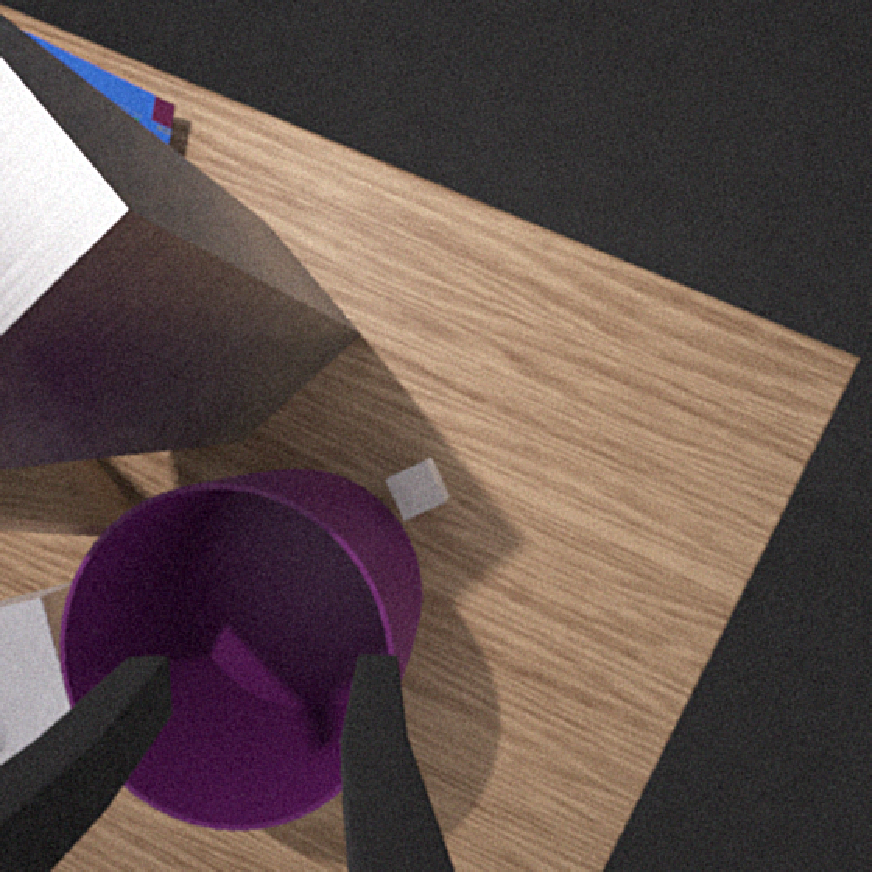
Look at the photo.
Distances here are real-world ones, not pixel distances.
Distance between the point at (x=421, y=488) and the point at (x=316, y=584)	0.088m
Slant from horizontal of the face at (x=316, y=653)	0 deg
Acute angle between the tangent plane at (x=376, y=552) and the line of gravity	1 deg
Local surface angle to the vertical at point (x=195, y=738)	1 deg
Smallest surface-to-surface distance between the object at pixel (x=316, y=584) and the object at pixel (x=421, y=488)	0.007m
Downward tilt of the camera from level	83 deg
